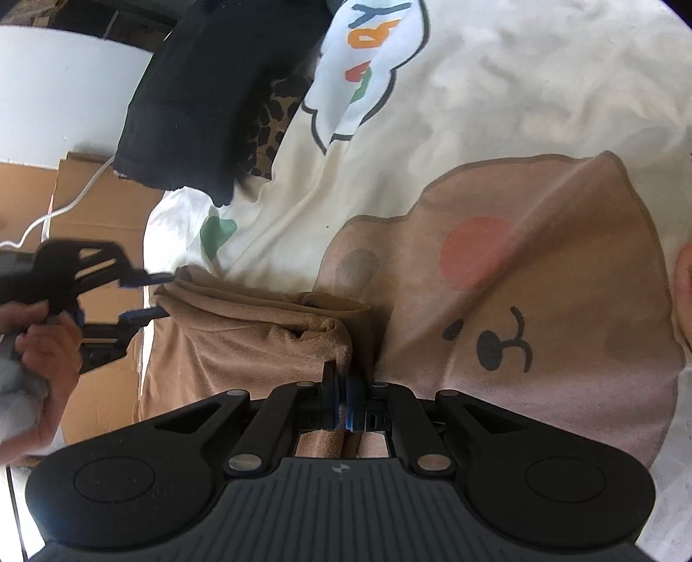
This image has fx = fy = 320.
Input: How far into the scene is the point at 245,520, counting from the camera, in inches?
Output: 1.6 inches.
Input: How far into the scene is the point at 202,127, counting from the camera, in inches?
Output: 9.1 inches.
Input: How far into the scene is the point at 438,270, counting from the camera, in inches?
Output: 5.5 inches.
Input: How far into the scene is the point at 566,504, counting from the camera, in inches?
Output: 1.5 inches.
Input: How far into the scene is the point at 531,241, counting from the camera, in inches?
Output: 4.4 inches.
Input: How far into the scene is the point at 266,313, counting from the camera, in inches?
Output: 7.2 inches.
